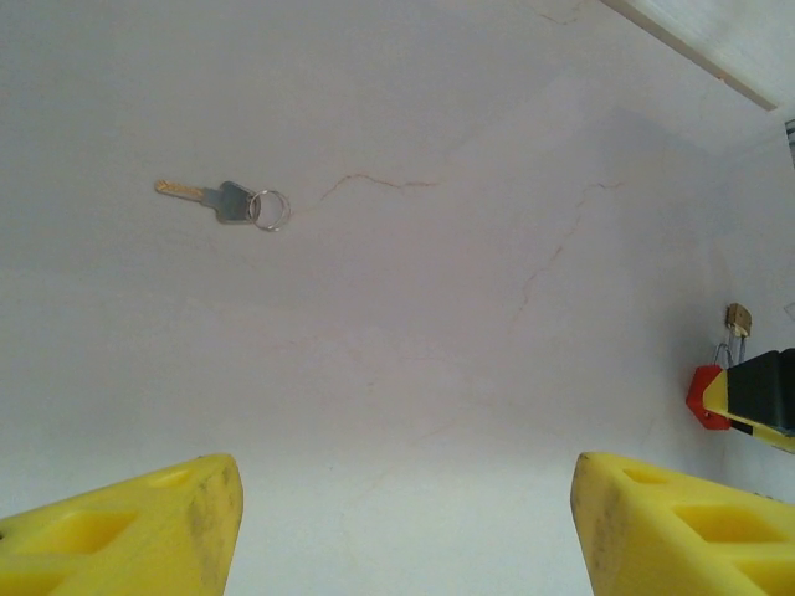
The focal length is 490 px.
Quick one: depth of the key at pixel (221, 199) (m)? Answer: 0.261
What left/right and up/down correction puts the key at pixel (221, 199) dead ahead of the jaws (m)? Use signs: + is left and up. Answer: [0.098, 0.006]
